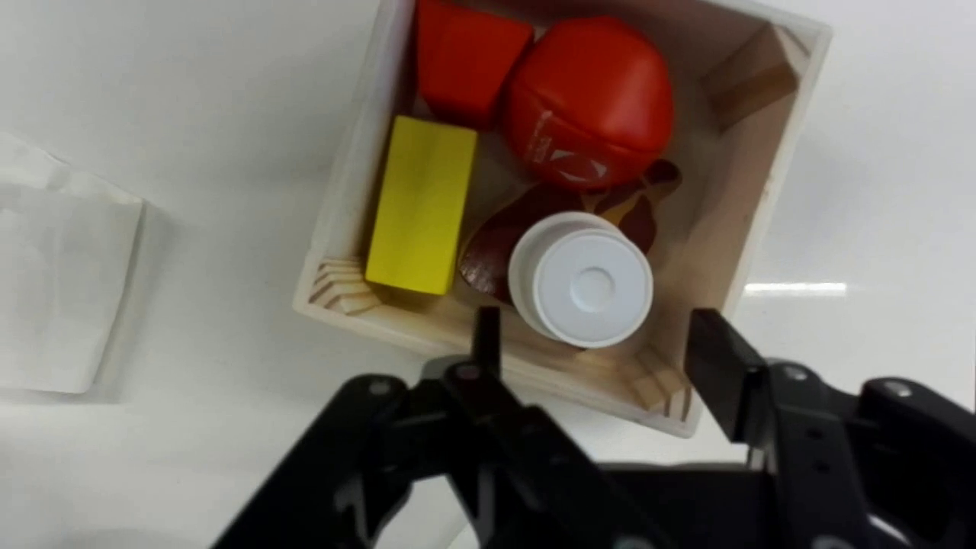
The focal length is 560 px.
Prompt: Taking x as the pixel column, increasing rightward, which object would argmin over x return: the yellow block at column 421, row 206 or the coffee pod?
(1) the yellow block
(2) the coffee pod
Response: (1)

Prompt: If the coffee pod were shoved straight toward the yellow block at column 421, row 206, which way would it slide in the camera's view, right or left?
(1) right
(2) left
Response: (2)

